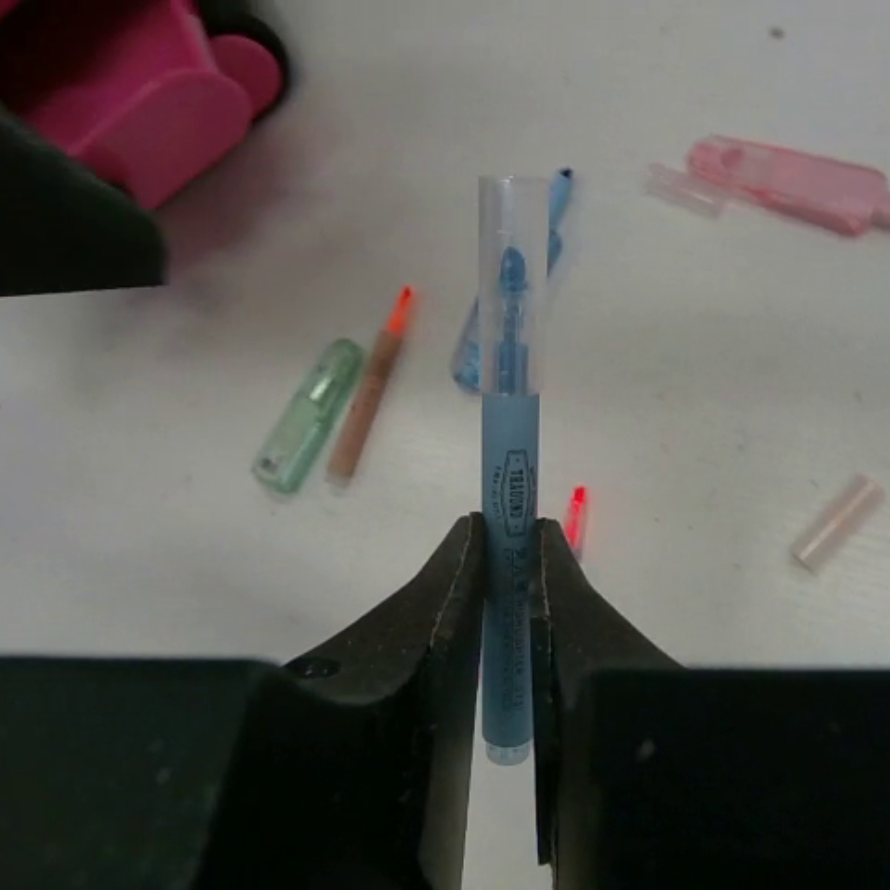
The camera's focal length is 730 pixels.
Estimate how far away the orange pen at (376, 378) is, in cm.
36.9
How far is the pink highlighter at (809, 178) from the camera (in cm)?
29.7
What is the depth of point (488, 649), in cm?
14.6
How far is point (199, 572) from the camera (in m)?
0.382
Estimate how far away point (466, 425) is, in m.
0.342
